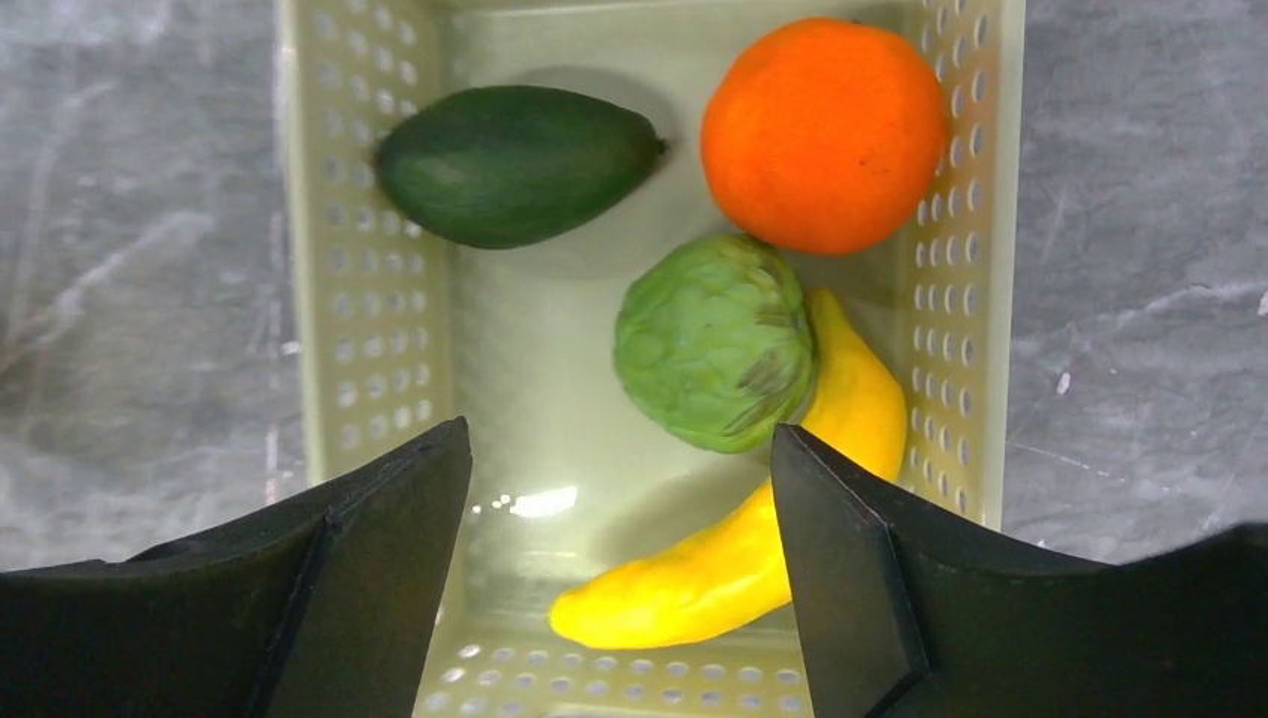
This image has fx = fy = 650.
Scanning the picture right to left like Arabic text, which would you reach first, the avocado or the bananas?
the bananas

Which side edge of the image does the bananas manage to be nearer to than the avocado, right or left?
right

If the camera were level and pointing due south, would the basket at (358, 298) be toward the west or east?
east

